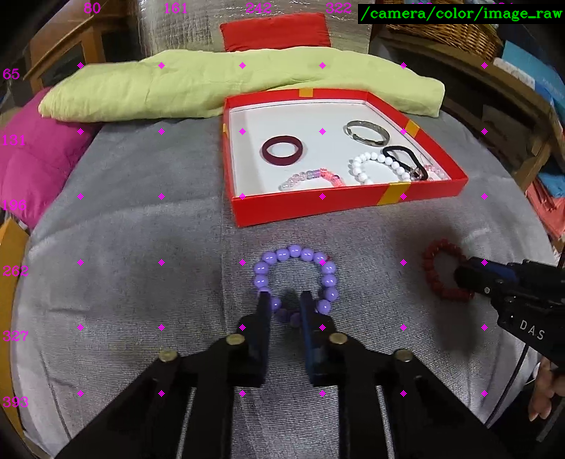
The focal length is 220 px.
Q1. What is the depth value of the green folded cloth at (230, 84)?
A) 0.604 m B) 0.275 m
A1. B

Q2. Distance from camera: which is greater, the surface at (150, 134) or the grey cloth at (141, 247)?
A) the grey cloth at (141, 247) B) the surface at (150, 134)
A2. B

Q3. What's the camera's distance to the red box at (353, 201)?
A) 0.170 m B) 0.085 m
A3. A

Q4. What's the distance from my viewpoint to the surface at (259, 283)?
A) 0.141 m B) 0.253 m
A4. A

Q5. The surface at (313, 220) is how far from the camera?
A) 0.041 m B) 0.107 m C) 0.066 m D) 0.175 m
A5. D

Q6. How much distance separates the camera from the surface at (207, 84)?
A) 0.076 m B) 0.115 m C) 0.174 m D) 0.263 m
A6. D

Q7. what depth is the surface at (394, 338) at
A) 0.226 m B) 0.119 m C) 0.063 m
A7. B

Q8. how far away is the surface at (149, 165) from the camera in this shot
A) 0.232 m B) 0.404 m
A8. A

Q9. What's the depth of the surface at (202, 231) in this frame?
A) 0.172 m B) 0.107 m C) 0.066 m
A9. A

